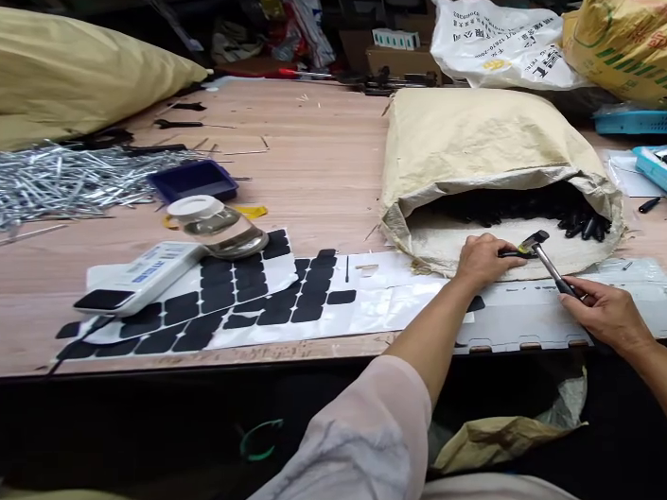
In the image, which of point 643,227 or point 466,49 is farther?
point 466,49

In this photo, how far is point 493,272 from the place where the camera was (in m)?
0.393

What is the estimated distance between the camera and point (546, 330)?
355mm

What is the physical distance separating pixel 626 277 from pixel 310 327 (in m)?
0.478

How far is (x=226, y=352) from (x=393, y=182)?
15.02 inches

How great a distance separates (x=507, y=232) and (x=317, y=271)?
32.4 centimetres

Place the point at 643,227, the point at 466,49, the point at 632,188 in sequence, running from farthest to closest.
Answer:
the point at 466,49 > the point at 632,188 > the point at 643,227

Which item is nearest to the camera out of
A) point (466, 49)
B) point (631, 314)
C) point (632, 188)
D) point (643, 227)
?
point (631, 314)

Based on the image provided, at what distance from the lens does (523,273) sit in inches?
16.26

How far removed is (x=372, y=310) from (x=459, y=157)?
0.371 metres

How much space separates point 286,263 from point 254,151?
1.490 ft

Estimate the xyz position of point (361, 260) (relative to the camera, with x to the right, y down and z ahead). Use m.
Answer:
(0.043, 0.023, 0.542)

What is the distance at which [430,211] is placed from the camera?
55.5 cm

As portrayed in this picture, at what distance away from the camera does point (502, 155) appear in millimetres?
490

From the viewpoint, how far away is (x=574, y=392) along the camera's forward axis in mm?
367

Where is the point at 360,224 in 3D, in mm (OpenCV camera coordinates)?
(44, -62, 605)

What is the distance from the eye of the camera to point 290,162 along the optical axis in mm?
802

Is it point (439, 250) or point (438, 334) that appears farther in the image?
point (439, 250)

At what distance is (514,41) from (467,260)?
924 millimetres

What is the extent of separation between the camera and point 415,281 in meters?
0.480

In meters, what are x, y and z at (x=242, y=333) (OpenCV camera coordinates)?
(-0.101, 0.140, 0.518)

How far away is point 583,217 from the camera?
0.423m
